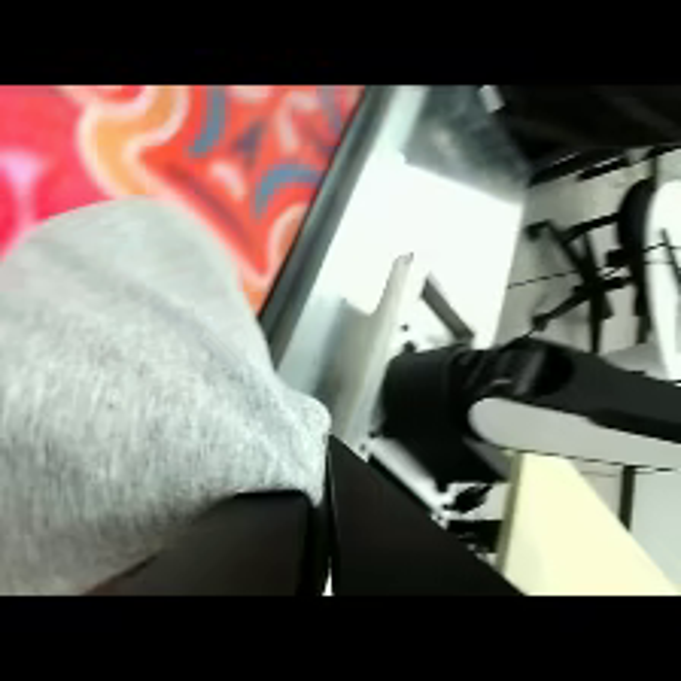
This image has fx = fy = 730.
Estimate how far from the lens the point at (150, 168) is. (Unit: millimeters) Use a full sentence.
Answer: Measured from the camera, the point at (150, 168) is 551 mm away.
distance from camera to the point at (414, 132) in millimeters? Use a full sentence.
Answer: The z-distance from the camera to the point at (414, 132) is 851 mm.
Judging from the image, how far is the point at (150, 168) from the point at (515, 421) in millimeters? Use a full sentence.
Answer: A string stretched from the point at (150, 168) to the point at (515, 421) would measure 351 mm.
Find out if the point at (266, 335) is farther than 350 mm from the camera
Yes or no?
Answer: Yes
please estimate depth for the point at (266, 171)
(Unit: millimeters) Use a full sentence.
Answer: The point at (266, 171) appears at a camera distance of 660 mm.
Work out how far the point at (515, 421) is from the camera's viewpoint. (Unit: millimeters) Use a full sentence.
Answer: Measured from the camera, the point at (515, 421) is 598 mm away.
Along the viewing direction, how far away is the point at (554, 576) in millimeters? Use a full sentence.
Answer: From the lens, the point at (554, 576) is about 818 mm away.
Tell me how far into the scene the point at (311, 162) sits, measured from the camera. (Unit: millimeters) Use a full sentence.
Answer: The z-distance from the camera to the point at (311, 162) is 716 mm.
